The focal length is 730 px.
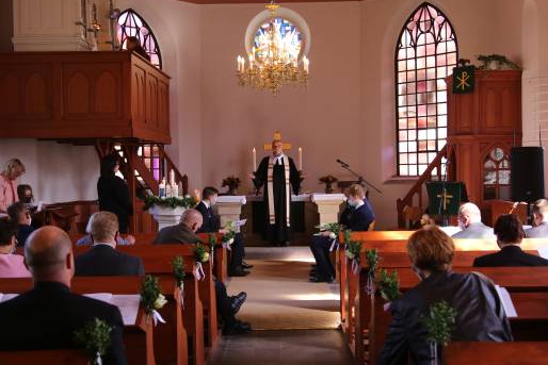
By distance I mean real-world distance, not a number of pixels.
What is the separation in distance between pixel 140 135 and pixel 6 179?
92.7 inches

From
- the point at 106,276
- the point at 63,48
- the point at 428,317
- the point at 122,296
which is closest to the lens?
the point at 428,317

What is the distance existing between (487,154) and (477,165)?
0.26m

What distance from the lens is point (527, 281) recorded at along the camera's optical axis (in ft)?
15.3

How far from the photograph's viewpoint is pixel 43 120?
10660mm

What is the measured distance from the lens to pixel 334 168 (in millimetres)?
16265

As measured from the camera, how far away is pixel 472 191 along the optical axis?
12.3 metres

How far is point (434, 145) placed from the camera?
1567 centimetres

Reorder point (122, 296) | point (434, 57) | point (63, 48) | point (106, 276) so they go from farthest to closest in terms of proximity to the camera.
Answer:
1. point (434, 57)
2. point (63, 48)
3. point (106, 276)
4. point (122, 296)

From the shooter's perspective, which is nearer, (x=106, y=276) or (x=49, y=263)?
(x=49, y=263)

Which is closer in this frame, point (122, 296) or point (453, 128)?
point (122, 296)

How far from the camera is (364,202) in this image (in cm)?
945

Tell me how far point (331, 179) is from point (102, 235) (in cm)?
994

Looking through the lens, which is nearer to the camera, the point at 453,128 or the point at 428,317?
the point at 428,317

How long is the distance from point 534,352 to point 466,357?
270 mm

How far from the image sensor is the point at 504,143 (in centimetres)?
1220

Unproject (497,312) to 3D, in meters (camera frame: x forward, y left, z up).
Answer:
(3.38, -1.03, -0.60)

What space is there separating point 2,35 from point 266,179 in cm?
548

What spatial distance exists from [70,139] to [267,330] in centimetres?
580

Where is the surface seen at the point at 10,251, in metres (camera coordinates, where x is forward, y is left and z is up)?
(5.34, 1.92, -0.50)

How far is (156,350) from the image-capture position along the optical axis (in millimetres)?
4874

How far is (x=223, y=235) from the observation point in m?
8.32

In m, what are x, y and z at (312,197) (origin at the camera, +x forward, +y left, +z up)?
(13.17, -0.70, -0.27)
